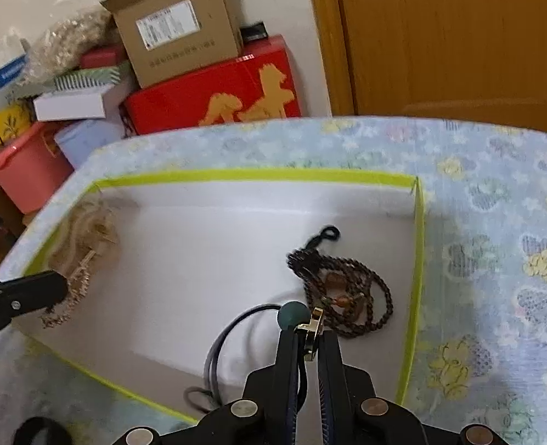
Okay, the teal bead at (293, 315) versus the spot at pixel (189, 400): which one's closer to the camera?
The teal bead at (293, 315).

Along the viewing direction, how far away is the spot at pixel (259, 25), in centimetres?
76.1 cm.

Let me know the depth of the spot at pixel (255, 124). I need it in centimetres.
34.1 cm.

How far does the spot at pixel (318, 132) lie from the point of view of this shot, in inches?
11.9 in.

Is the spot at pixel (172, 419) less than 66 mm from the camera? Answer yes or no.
No.

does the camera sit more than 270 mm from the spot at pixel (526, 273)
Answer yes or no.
No.

